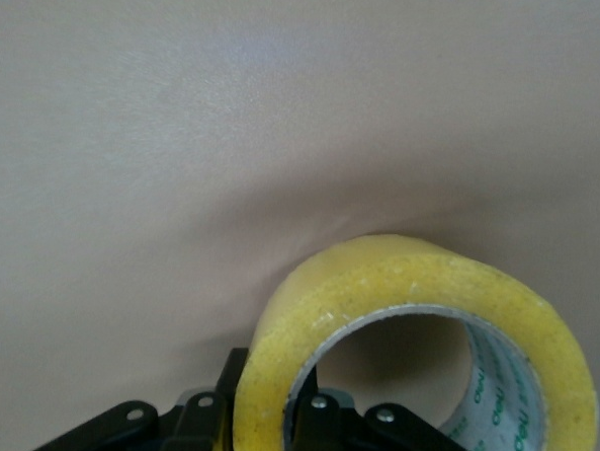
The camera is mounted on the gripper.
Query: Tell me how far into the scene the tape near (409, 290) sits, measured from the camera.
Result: 10.8 cm
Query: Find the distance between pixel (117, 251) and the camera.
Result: 17.6 cm
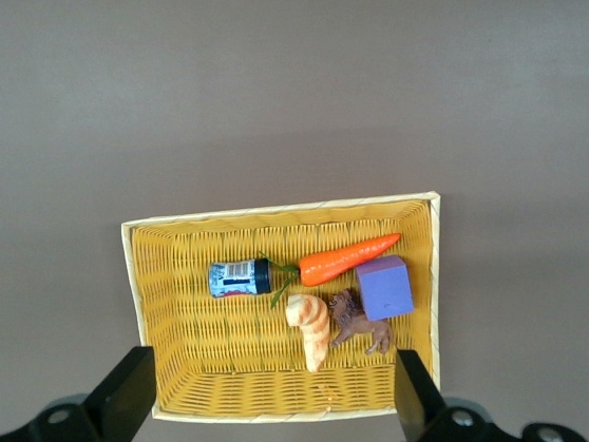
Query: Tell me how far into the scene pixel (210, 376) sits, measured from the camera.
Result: 60.3 cm
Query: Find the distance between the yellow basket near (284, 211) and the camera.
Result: 48.9 cm
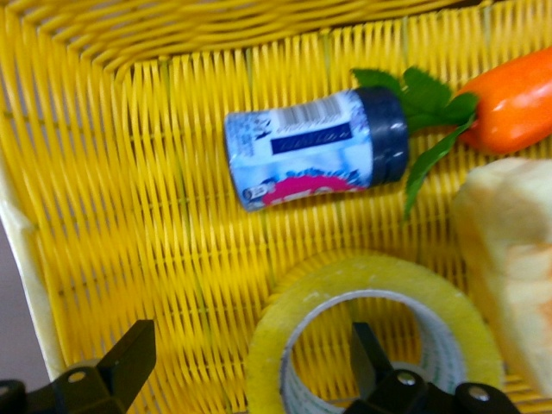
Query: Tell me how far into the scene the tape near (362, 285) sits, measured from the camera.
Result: 14.4 cm
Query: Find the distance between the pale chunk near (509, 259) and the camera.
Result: 14.2 cm
